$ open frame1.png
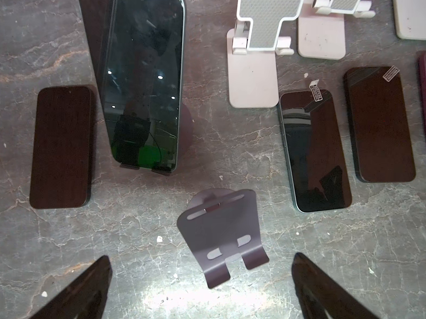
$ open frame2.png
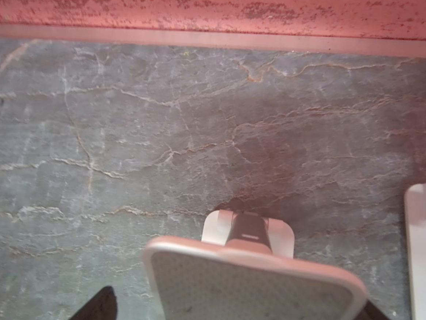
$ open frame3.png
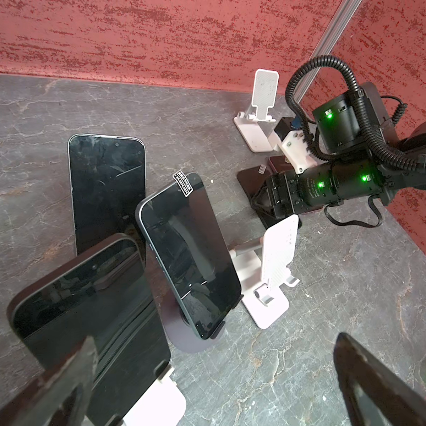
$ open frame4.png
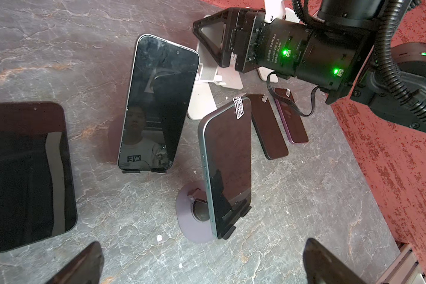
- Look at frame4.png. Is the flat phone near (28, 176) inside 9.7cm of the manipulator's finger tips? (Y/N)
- N.
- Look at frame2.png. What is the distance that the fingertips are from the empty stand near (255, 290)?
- Distance is 2.7cm.
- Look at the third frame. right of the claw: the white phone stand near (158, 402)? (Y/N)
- N.
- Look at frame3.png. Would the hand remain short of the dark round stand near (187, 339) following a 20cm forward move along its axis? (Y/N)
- N.
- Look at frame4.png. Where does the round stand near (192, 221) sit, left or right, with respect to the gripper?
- Left.
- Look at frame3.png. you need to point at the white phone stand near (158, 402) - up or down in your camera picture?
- Down, in the camera frame.
